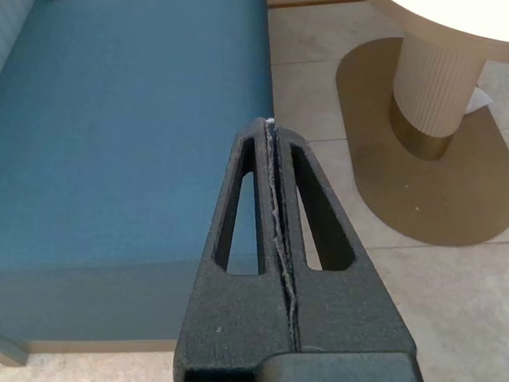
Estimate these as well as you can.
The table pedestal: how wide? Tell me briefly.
Just about 0.400 meters.

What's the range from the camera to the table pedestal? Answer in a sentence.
That's 1.134 meters.

